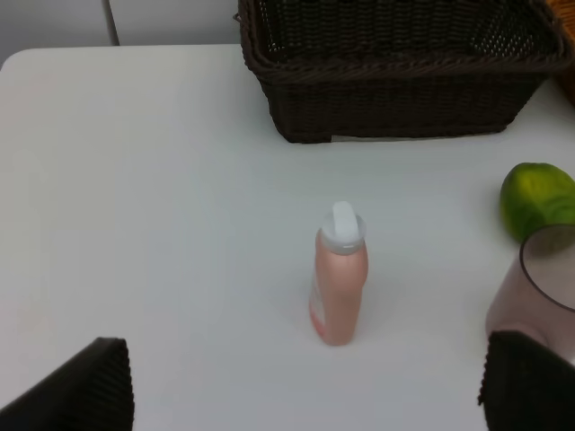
1. Measuring distance in pixels from the image's bottom edge, which of the pink bottle at [340, 277] or the green fruit at [537, 192] is farther?
The green fruit.
2. What sign is the mauve cup at [534, 303]'s horizontal offset from centre if leftward counts as positive, negative or positive?
Negative.
3. In the unaltered camera image, is the green fruit at [537, 192] to the right or left of the gripper?
Right.
4. If you traced a finger across the picture starting from its left side, would it hit the pink bottle at [340, 277] after the green fruit at [537, 192]?
No.
5. In image coordinates where x increases rightward, what sign, positive or negative, does the horizontal displacement from the pink bottle at [340, 277] to the mauve cup at [534, 303] have?
Positive.
